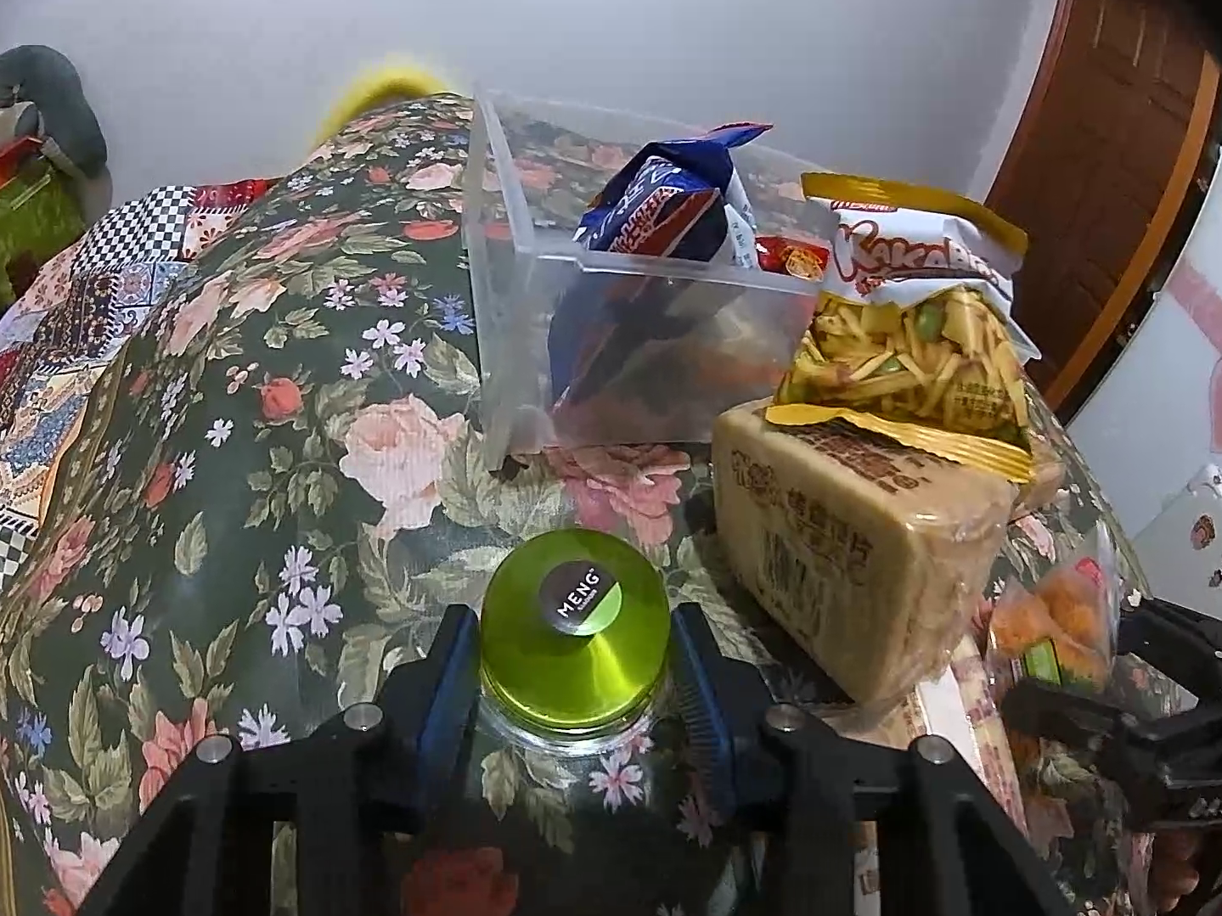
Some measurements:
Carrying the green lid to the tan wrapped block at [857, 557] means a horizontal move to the right in the frame.
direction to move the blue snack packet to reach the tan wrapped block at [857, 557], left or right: right
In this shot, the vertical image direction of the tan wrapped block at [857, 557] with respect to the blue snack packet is down.
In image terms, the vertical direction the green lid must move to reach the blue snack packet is up.
